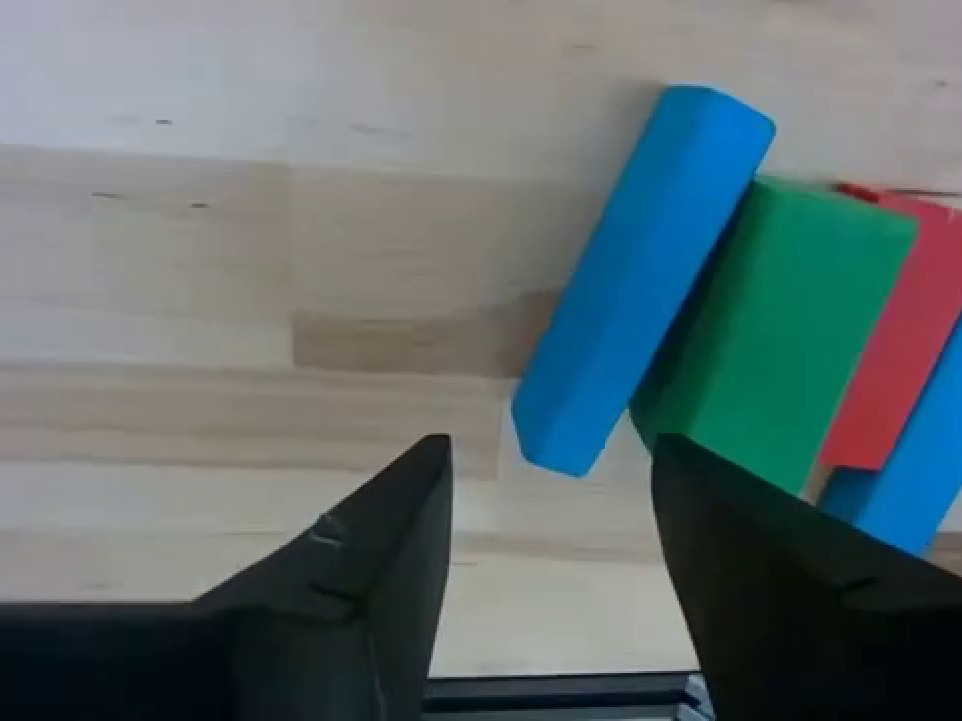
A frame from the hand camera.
Starting at the blue block at x=706, y=137 and applying the offset to the red block at x=956, y=239 twice, on which side of the red block at x=956, y=239 do you land, left or right?
Answer:
right
From the camera's viewpoint, should the green block at x=746, y=379 be moved left or right to close the sideways gap to the red block at x=956, y=239?
Answer:
right
Cropping in from just one edge, from which edge, top or bottom, would the red block at x=956, y=239 survive longer than the green block at x=746, y=379?
Answer:
bottom
If a scanner read this picture from top to bottom, which of the blue block at x=706, y=137 or the green block at x=746, y=379 would get scanned first?
Answer:
the blue block
